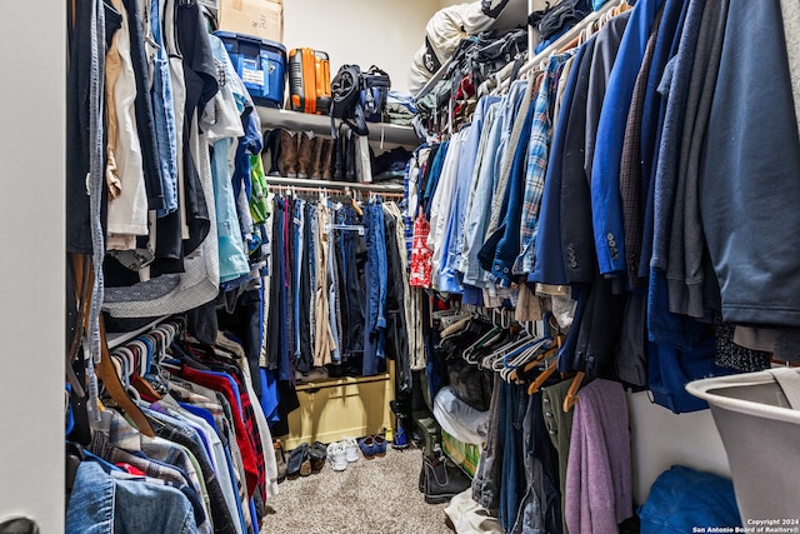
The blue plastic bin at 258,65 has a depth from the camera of 2548 mm.
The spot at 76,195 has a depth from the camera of 954 mm.
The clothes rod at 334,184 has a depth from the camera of 2914 mm.
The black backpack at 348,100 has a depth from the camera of 2782 mm.
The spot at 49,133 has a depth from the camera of 731 mm.
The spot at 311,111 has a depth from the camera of 2807 mm.
